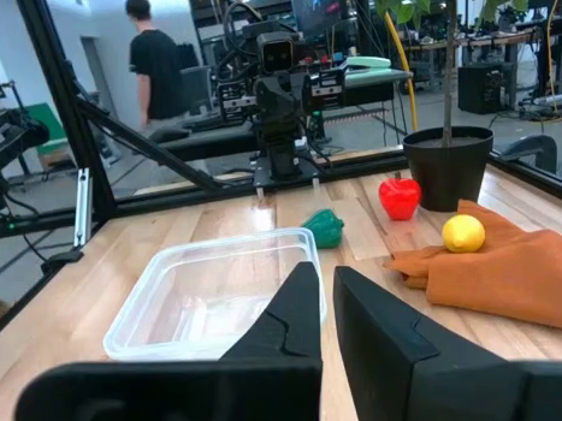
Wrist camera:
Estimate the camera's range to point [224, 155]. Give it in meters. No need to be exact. around 1.09 meters
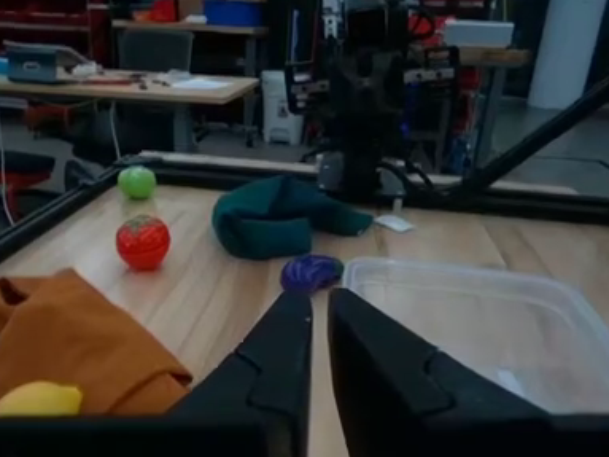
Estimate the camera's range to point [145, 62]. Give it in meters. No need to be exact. around 2.95 meters
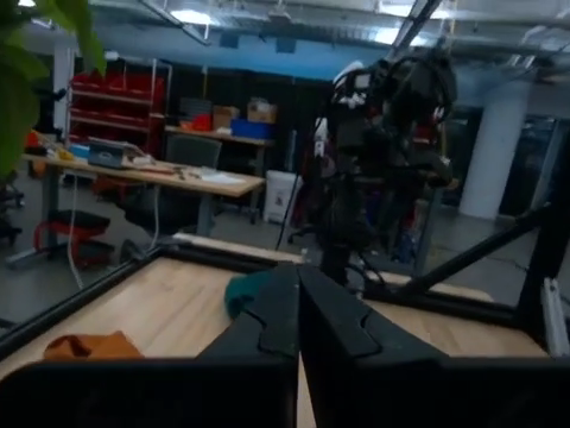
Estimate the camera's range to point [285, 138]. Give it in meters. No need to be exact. around 4.98 meters
